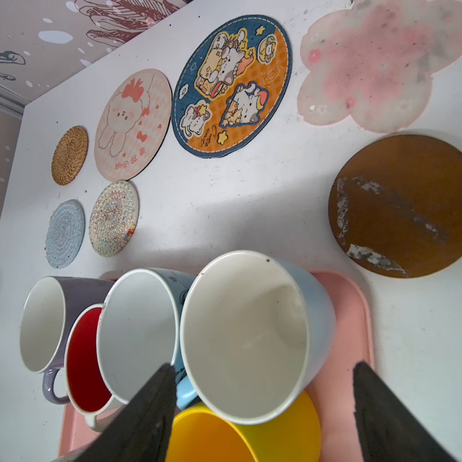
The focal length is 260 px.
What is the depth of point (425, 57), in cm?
22.6
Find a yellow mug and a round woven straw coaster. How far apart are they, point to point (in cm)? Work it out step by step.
Yellow mug: pixel (277, 437), depth ≈ 14.6 cm
Round woven straw coaster: pixel (71, 149), depth ≈ 47.8 cm
Offset in the image plane ≈ 43.6 cm
Depth offset = 47.8 − 14.6 = 33.2 cm
Distance = √(offset in the image plane² + depth offset²) = √(43.6² + 33.2²) = 54.8 cm
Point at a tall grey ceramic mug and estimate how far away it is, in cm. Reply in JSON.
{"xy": [43, 360], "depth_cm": 26.5}
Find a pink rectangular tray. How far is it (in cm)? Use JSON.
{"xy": [331, 387], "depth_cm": 21.0}
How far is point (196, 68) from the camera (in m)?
0.36
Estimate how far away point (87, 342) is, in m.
0.25
